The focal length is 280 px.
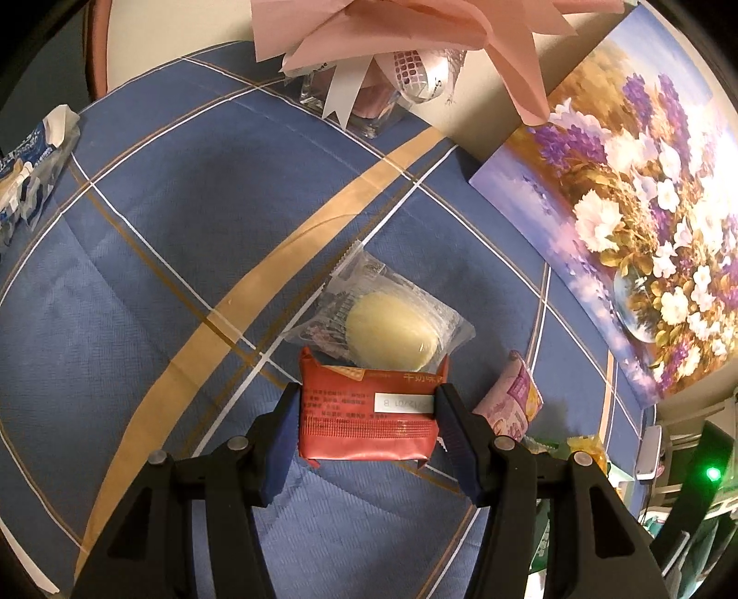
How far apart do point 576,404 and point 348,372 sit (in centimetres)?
31.2

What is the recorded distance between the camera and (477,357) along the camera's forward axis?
0.224 metres

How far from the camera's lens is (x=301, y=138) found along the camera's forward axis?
236 mm

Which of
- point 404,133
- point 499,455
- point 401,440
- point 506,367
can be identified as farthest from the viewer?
point 404,133

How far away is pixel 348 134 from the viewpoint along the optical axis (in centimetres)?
26.2

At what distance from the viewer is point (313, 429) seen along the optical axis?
10.6 cm

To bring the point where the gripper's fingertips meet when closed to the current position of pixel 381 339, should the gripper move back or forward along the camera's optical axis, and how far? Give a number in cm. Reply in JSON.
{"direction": "forward", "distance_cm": 2.4}

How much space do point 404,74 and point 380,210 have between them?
4.89 inches

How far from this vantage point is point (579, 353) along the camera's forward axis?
0.295 meters

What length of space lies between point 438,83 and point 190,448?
304mm

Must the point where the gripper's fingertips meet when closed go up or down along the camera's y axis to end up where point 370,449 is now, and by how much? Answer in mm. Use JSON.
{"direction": "down", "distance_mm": 21}

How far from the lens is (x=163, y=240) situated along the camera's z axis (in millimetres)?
158

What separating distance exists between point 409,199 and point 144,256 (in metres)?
0.236

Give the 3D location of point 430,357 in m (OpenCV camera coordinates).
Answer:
(0.037, 0.025, 0.164)

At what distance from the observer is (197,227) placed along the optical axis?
171 mm

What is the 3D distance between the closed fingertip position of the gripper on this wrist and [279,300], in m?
0.087

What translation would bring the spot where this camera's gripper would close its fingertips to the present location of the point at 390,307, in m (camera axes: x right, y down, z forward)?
(0.013, -0.040, 0.028)

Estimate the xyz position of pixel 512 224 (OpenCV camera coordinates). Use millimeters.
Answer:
(186, -119, 318)

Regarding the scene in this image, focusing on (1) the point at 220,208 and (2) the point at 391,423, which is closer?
(2) the point at 391,423

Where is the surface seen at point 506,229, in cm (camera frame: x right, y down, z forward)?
(17.0, -10.7, 30.8)

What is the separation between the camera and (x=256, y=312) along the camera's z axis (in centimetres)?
17.0

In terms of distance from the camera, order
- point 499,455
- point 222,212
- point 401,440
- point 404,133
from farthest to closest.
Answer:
1. point 404,133
2. point 222,212
3. point 401,440
4. point 499,455

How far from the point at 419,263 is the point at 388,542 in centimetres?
21.8

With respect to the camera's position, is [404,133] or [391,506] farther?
[404,133]

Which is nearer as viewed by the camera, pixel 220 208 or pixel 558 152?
pixel 220 208

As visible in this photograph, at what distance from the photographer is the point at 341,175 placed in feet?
0.773

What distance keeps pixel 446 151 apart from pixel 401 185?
13.1 cm
